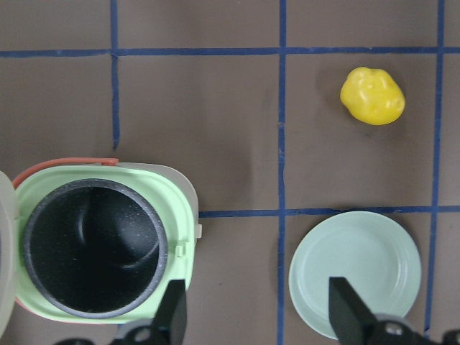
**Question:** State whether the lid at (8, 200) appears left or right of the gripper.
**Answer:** left

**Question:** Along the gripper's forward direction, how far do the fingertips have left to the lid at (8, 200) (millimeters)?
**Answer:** 151

